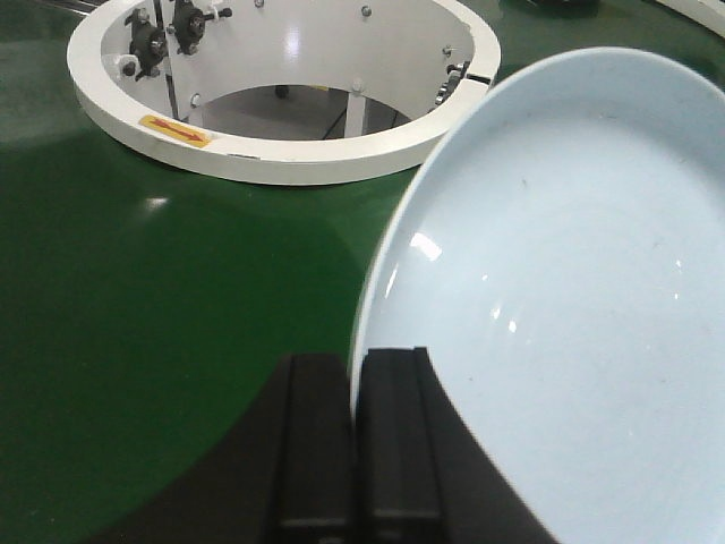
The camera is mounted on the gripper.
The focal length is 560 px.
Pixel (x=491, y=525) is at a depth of 70 mm.
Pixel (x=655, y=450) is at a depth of 172 mm.
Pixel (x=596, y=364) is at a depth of 172 mm.
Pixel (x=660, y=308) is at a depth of 184 mm.
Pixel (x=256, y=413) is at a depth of 95 mm.
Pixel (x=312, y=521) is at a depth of 77 mm.
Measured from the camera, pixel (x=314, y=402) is 100 mm away.
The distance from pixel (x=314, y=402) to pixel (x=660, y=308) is 136 mm.
